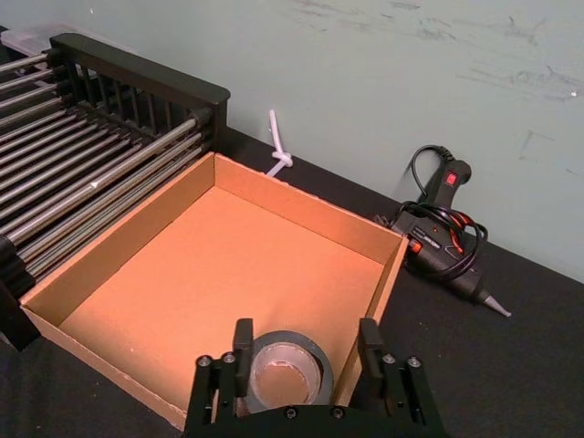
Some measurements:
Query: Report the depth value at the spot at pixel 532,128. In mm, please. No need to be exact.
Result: 309 millimeters
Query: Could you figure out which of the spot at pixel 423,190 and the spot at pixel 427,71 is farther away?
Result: the spot at pixel 423,190
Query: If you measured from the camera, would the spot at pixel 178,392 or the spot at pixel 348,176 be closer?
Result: the spot at pixel 178,392
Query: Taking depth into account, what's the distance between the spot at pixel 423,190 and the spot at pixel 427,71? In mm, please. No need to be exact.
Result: 114 millimeters
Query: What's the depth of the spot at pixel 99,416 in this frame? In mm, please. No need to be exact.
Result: 215 millimeters
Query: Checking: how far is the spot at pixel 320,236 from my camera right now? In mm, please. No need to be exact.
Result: 347 millimeters
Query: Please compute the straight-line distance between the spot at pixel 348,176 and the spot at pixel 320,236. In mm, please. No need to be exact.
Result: 110 millimeters
